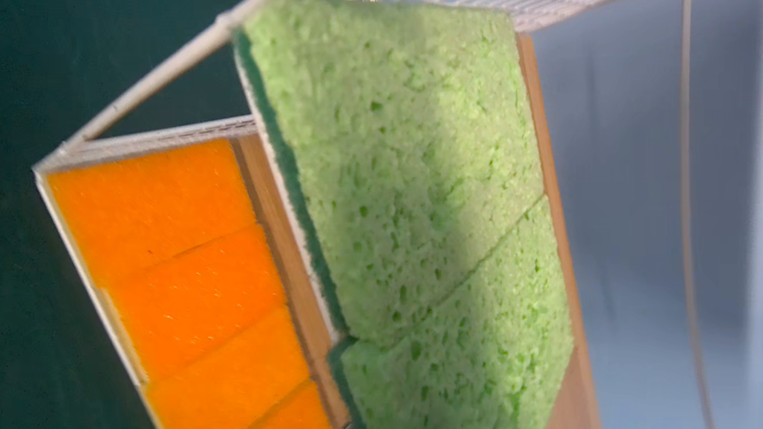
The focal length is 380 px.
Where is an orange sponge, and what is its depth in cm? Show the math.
Location: (221, 393)
Edge pixels: (211, 351), (253, 422)
Span in the image = sqrt((253 - 211)^2 + (422 - 351)^2) = 82 px
Actual span ≈ 6.5 cm
Distance from the camera = focal length * actual span / span in the image = 380 * 6.5 / 82 = 30.1 cm
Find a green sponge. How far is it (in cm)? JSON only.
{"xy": [395, 103], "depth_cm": 9.4}
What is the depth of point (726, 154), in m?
0.289
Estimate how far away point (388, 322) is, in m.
0.091
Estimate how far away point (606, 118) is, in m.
0.326
